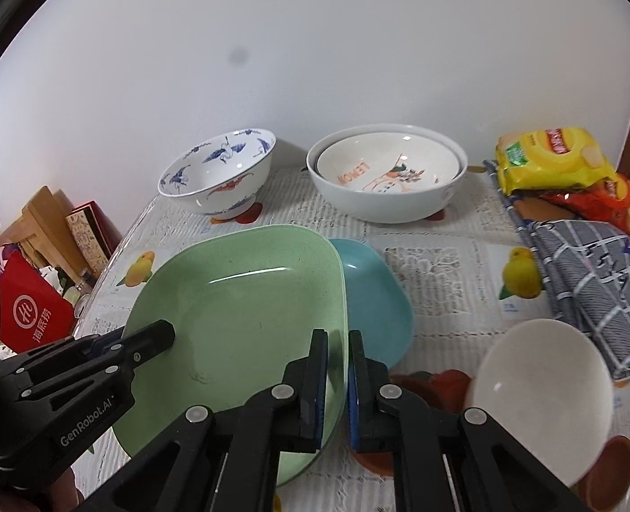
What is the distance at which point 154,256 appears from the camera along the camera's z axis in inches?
14.03

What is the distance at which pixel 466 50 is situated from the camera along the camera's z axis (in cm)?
26.6

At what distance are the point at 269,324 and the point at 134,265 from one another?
32.6 cm

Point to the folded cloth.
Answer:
[607,291]

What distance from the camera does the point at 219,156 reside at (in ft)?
1.388

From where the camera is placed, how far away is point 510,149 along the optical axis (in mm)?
288

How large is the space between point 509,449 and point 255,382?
0.120 meters

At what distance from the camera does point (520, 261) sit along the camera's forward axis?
0.237 metres

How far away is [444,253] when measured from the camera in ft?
0.863

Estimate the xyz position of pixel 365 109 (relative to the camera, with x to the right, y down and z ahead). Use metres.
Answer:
(0.071, -0.223, 0.370)

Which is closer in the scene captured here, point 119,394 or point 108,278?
point 119,394

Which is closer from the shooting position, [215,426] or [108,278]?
[215,426]

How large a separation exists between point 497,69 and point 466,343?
0.388m

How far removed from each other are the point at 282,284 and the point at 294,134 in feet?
1.084

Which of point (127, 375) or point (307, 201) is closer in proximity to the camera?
point (127, 375)

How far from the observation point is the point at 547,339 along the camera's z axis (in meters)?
0.138

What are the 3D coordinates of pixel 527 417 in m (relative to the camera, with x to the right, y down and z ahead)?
(0.167, 0.128, 0.141)

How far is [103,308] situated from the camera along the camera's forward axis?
12.16 inches
